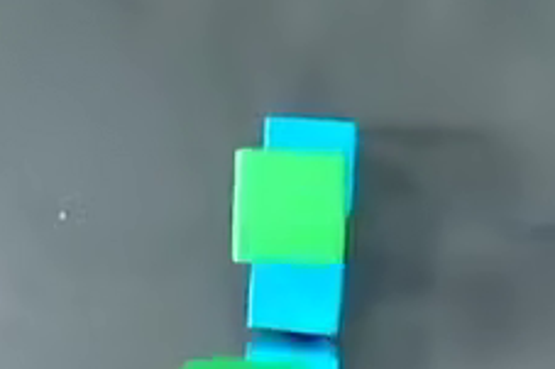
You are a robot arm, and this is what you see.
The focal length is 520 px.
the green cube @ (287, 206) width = 2.9 centimetres
